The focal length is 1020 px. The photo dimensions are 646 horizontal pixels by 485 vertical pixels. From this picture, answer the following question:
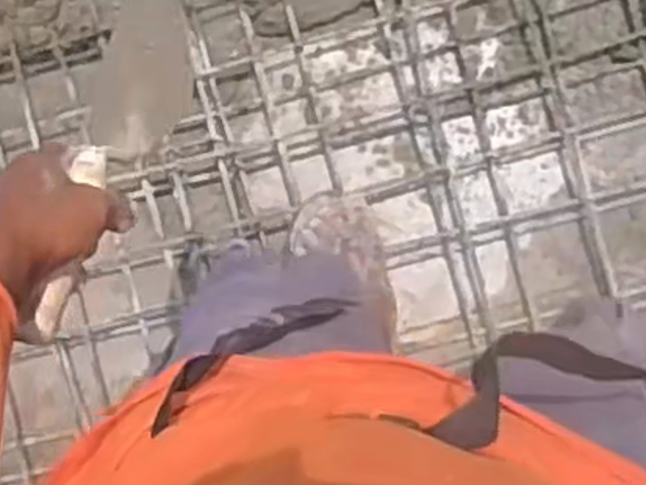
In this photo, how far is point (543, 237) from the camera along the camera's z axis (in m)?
1.29

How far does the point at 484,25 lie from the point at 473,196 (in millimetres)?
212

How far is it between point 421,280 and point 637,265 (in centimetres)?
26.5

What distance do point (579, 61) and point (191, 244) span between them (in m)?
0.53

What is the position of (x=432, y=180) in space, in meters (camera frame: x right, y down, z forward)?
(0.137, -0.078, 1.282)

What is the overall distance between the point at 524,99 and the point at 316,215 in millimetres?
296

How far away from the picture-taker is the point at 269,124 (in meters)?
1.28

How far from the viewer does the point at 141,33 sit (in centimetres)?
69.2

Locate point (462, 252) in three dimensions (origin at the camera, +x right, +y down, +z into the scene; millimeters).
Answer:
(174, 12, 1286)

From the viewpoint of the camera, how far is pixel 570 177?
1.27 meters

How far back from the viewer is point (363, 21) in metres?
1.26

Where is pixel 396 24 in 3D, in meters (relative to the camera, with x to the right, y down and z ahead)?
(0.091, -0.271, 1.261)

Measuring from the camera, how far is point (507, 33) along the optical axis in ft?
4.15

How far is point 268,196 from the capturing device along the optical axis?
129.1 cm

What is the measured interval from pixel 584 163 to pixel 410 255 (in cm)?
24.2

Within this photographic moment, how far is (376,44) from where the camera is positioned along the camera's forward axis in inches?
49.94

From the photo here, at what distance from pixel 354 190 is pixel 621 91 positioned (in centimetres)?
34.8

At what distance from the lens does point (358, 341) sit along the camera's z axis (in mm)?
765
